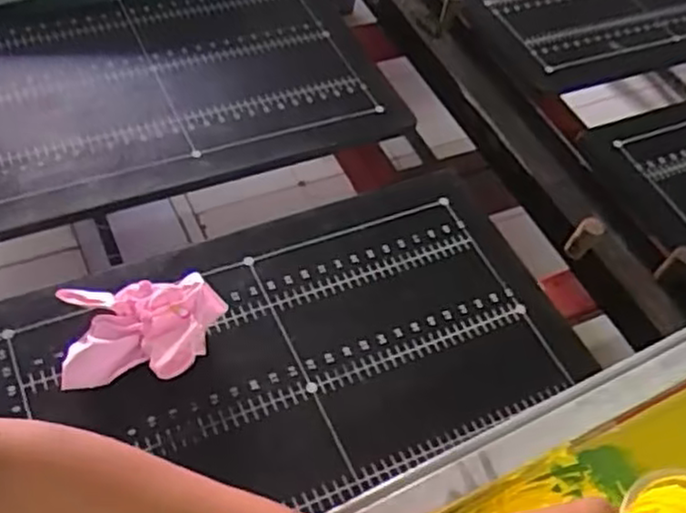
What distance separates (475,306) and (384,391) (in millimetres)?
144

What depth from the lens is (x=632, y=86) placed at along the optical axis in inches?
77.89

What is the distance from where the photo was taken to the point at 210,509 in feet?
1.293

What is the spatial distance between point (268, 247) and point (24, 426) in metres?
0.410

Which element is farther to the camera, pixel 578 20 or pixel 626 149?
pixel 578 20

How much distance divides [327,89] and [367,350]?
0.385 metres

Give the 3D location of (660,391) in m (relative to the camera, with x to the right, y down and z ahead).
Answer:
(0.250, 0.107, 0.587)

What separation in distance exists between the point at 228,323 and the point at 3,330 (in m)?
0.215

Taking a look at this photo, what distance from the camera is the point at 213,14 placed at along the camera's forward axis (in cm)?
103.9

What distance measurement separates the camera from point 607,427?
1.904 ft

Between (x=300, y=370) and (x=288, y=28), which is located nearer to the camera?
(x=300, y=370)

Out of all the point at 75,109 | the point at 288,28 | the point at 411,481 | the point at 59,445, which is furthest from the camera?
the point at 288,28

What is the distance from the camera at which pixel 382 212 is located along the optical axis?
2.721 feet

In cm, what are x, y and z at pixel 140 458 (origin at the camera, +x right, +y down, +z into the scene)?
(-11.5, 11.5, 40.2)

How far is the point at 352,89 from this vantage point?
3.099 ft

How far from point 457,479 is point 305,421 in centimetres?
18.0

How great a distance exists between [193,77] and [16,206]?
301 millimetres

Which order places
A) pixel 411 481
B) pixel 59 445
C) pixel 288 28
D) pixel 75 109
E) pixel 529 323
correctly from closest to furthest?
pixel 59 445 → pixel 411 481 → pixel 529 323 → pixel 75 109 → pixel 288 28

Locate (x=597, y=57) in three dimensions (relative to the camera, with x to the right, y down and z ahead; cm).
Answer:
(35.5, -27.9, 103.7)

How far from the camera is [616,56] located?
103.4 cm

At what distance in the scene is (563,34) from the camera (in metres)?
1.040

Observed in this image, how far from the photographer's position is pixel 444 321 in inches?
29.84

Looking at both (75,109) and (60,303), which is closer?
(60,303)
